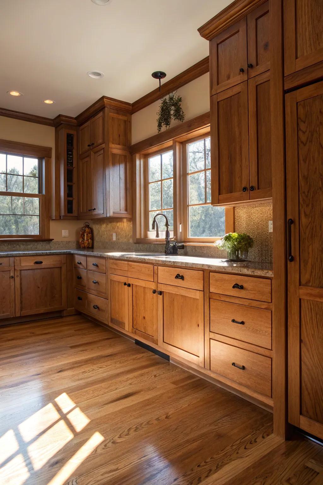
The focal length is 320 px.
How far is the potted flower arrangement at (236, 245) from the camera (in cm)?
237.5
